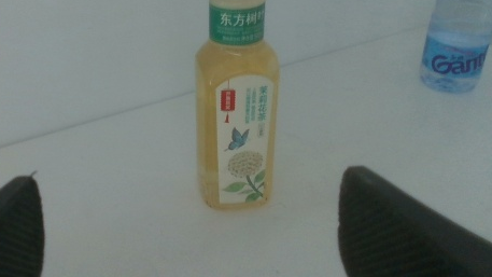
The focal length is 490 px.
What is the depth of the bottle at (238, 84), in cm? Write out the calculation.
True size ≈ 5.9 cm
Endpoints: (196, 84), (278, 84)
Size in the image = 278 - 196 = 82 px
Depth = focal length * true size / size in the image = 490 * 5.9 / 82 = 35.3 cm
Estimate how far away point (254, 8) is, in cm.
33.1
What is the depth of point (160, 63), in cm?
55.0
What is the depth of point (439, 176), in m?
0.434
